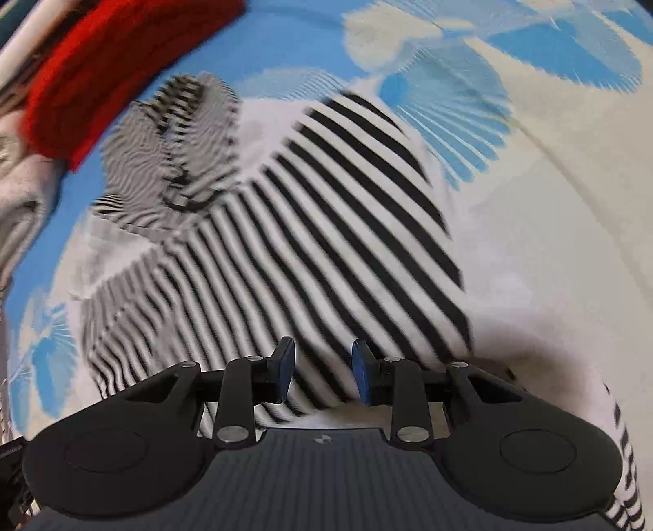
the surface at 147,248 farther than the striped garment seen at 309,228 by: 7 centimetres
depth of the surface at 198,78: 35 centimetres
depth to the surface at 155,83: 48 centimetres
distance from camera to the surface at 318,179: 22 centimetres
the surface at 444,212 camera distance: 18 centimetres
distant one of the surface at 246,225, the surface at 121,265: the surface at 121,265
